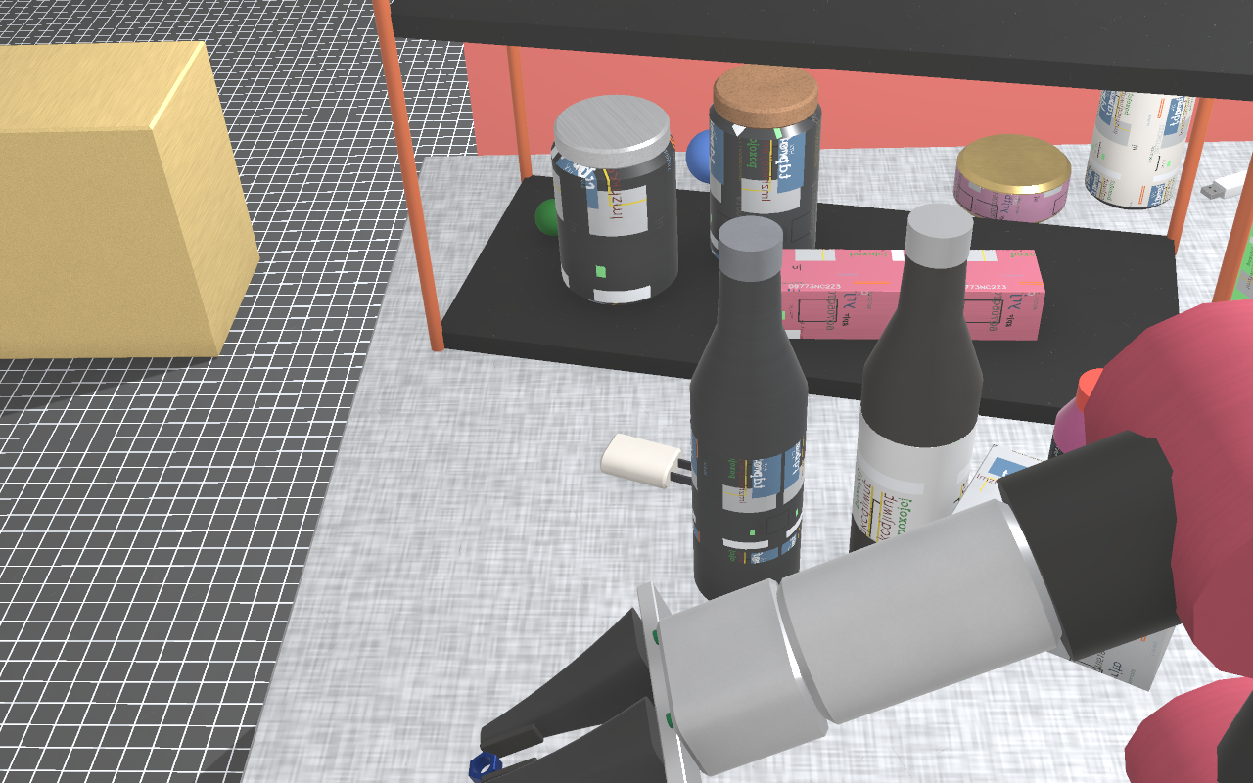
How far is the plug at (1225, 186) beyond the jar at (765, 151) as seen from the camera?
Answer: It's 14.1 cm deeper.
How far is the point at (1140, 136) beyond the bottle at (919, 389) as seen from the camera?
Answer: It's 33.7 cm deeper.
How far is the point at (989, 296) beyond the point at (902, 580) as seen from the camera?
Answer: It's 49.4 cm deeper.
